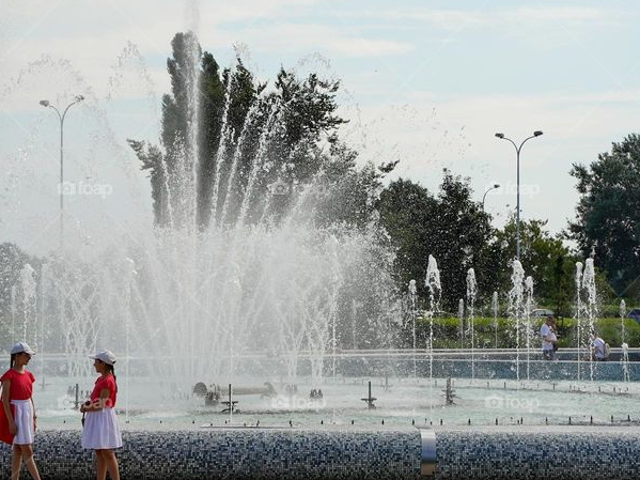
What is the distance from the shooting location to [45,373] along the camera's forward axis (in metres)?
28.5

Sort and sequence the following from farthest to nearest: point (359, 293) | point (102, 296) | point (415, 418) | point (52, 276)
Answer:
1. point (359, 293)
2. point (52, 276)
3. point (102, 296)
4. point (415, 418)

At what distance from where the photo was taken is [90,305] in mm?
32253

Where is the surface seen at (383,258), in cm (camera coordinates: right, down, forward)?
(252, 73, 5289)

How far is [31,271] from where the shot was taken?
4027cm

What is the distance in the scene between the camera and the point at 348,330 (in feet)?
171

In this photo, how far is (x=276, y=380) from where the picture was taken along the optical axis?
976 inches

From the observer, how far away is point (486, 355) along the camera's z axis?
39.9 m

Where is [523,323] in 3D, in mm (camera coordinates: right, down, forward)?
(8314, 3411, 54320)

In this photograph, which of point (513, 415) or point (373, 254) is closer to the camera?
point (513, 415)

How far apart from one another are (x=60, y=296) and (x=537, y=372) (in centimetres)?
1269

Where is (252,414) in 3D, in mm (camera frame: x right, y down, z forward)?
(-915, 2363, 17895)

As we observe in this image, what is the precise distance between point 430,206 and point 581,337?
10.4 m

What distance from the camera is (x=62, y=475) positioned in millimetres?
10936

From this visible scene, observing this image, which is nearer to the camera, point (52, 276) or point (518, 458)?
point (518, 458)

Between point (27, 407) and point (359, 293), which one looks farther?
point (359, 293)

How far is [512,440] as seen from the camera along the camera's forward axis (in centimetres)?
1099

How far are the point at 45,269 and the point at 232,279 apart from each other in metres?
17.5

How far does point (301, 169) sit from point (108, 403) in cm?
3548

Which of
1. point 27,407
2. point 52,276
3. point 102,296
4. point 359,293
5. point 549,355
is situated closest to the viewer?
point 27,407

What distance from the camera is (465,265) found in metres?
58.3

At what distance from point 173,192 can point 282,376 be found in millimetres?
14513

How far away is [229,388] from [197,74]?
11847mm
